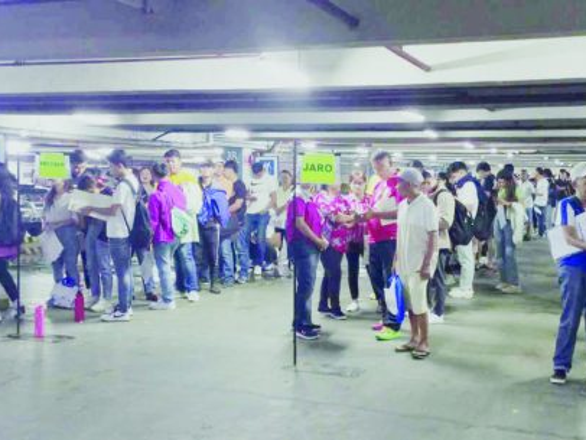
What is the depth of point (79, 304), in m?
7.316
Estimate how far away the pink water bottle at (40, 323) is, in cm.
652.7
